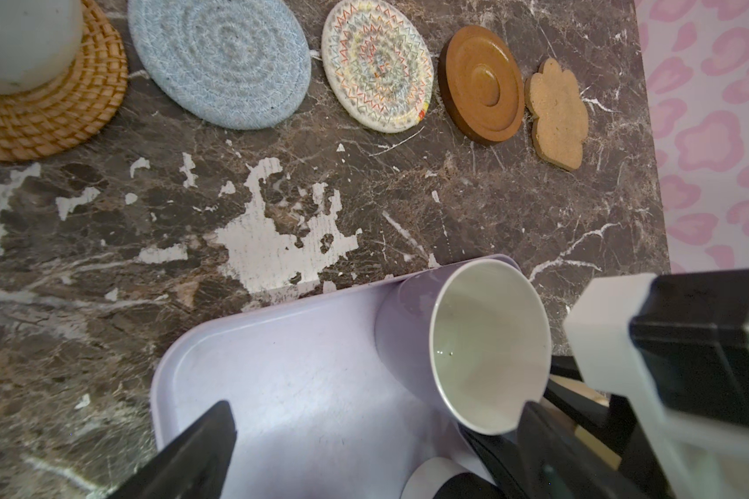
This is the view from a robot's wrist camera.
[request] What is the fingertip distance to the tray near 336,437?
[reply] Estimated at 14.0 cm.
[request] Compared with the jaws, is the orange woven coaster near 48,118 on the left or the right?
[reply] Left, judging by the image.
[request] Teleop check: in the wrist view, should I jog up or down to line up with the orange woven coaster near 48,118, and how far?
[reply] Go 7.7 cm up.
